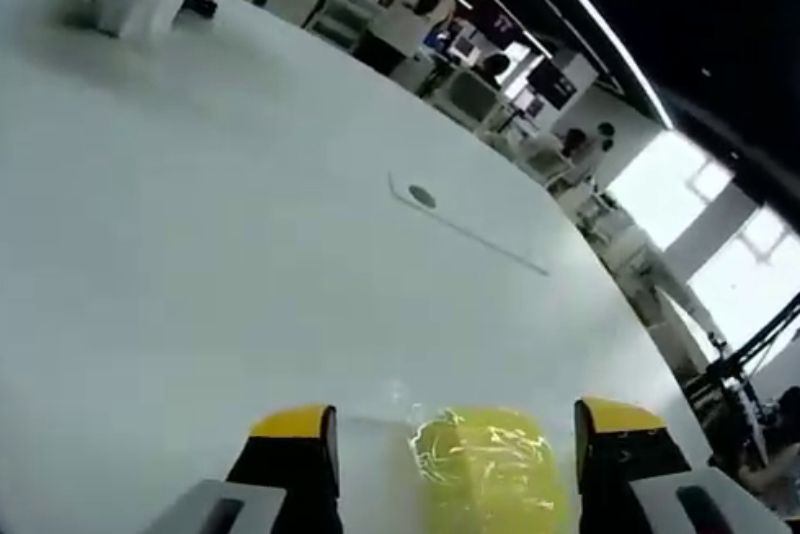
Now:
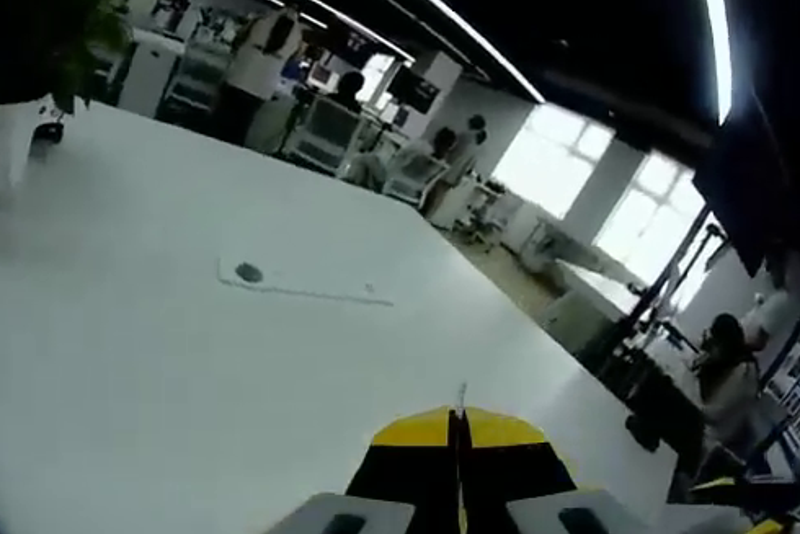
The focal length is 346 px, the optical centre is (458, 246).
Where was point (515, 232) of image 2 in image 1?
[616, 251]
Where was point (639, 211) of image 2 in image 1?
[738, 263]
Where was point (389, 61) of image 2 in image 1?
[524, 52]
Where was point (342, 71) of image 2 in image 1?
[484, 48]
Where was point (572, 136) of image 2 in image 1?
[691, 169]
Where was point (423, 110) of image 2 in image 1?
[558, 105]
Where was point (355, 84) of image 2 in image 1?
[498, 63]
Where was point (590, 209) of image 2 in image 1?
[692, 248]
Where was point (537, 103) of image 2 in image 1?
[665, 128]
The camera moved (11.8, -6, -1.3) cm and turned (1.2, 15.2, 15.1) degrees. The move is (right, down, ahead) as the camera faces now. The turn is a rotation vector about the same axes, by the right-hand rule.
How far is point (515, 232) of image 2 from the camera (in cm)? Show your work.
Same point in image 1: (616, 251)
Lens distortion: too large to triangulate
Depth: about 548.6 cm
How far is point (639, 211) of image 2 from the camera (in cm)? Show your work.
Same point in image 1: (738, 263)
Lens distortion: too large to triangulate
Depth: about 454.1 cm
